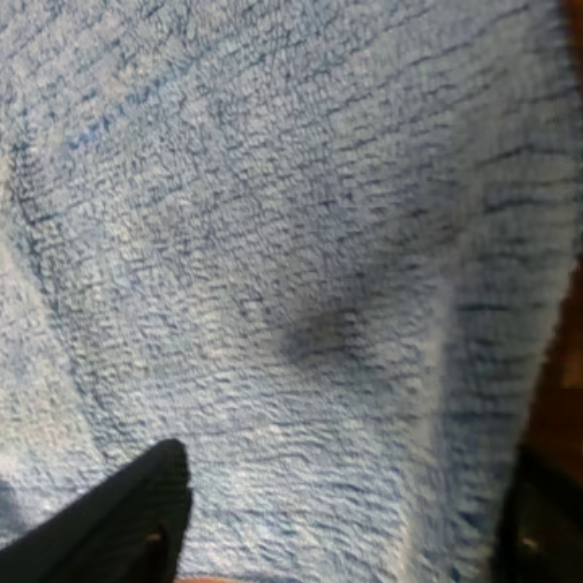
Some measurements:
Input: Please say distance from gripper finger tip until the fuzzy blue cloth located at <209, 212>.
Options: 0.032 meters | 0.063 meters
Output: 0.063 meters
